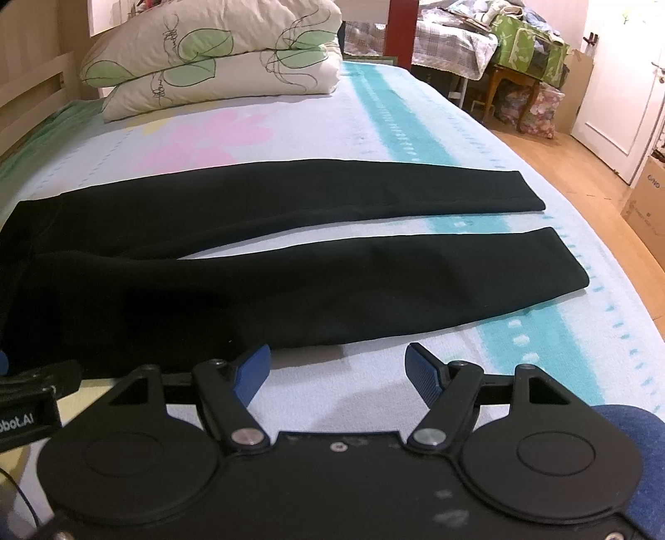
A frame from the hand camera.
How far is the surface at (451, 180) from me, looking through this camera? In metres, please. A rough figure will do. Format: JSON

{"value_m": 0.35}

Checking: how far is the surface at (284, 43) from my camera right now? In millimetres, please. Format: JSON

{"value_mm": 512}

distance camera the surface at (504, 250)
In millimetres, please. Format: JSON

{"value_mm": 276}

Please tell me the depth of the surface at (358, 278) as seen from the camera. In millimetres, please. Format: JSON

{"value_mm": 232}

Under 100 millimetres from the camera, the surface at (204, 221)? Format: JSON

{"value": false}

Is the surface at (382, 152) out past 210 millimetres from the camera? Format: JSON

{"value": true}

